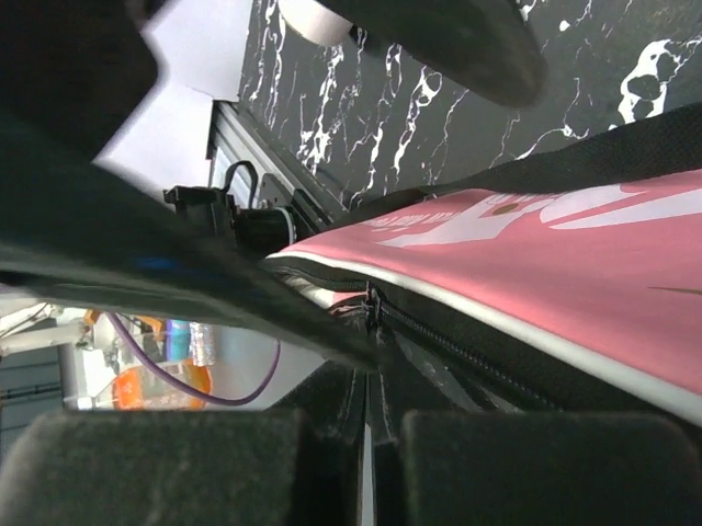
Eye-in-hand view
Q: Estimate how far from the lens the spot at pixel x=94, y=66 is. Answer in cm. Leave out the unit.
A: 9.9
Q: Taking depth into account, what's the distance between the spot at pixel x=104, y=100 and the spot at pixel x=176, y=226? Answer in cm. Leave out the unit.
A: 5.9
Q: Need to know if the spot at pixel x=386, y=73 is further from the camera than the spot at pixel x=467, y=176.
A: yes
